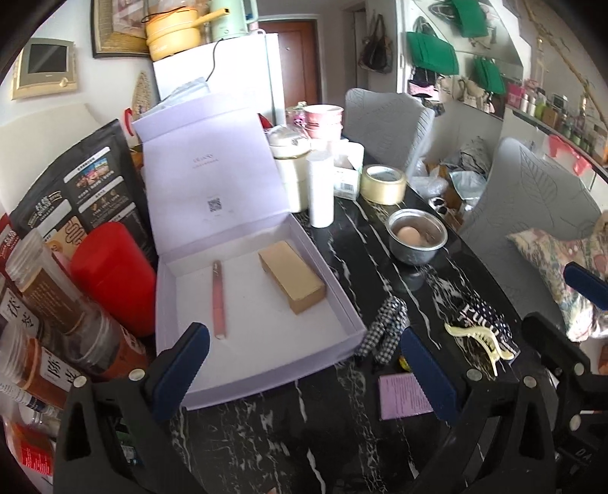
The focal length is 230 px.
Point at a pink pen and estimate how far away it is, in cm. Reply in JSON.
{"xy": [217, 303], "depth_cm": 29.9}
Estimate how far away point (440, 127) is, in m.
1.619
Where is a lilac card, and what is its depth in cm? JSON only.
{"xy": [403, 391], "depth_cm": 20.1}
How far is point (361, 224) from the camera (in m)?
0.418
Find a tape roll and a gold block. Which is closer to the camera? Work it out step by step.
Tape roll: at (382, 184), depth ≈ 43.2 cm
Gold block: at (292, 275), depth ≈ 29.1 cm
Comparison: 29.1 < 43.2
Closer: gold block
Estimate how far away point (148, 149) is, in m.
0.318
